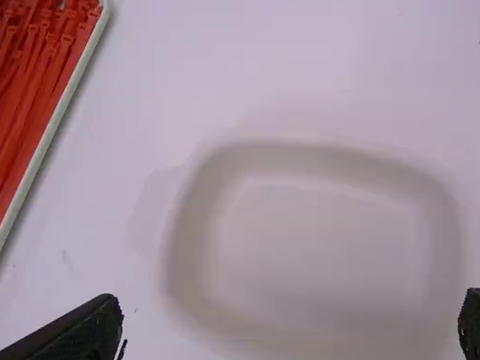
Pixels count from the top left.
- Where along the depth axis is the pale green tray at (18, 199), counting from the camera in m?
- ~0.285 m
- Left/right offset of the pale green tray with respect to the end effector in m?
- 0.219 m left
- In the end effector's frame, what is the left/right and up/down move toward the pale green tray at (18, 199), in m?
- 0.219 m left, 0.065 m down
